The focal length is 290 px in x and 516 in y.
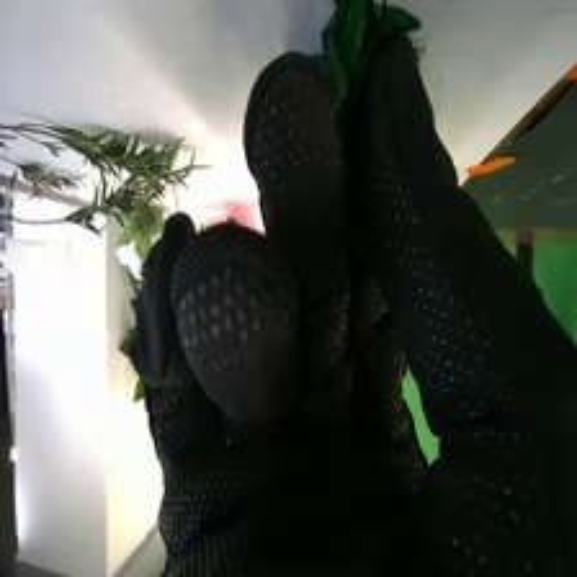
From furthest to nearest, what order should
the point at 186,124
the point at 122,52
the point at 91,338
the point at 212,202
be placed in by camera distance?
the point at 91,338
the point at 212,202
the point at 186,124
the point at 122,52

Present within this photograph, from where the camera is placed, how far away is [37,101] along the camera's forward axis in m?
0.113

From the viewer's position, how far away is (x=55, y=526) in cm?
278.1

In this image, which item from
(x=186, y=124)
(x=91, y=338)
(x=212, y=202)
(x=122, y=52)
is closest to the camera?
(x=122, y=52)

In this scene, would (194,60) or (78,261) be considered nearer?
(194,60)

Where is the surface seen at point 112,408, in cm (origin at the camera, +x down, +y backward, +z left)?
(65.8, -278.0, 172.6)

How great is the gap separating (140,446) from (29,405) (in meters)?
1.023

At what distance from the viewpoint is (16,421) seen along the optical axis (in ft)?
9.277

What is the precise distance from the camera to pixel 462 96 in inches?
4.31

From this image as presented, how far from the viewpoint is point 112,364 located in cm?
277.8

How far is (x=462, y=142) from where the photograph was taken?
140 millimetres

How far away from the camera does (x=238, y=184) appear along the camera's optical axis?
20.2 centimetres

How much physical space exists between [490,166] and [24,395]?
385.0 cm

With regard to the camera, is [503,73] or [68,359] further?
[68,359]

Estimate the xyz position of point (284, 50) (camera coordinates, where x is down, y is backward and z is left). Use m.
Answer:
(-0.041, -0.090, 0.002)

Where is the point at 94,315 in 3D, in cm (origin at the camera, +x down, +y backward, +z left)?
(15.4, -274.3, 187.5)

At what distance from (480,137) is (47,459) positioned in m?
3.737

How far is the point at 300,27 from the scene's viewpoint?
0.081 meters

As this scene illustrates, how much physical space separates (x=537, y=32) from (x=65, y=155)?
8.29 inches

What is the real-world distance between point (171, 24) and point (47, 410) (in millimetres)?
3636

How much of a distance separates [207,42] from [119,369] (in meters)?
3.277

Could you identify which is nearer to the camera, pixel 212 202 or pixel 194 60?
pixel 194 60

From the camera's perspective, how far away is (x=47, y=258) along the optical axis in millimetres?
2778
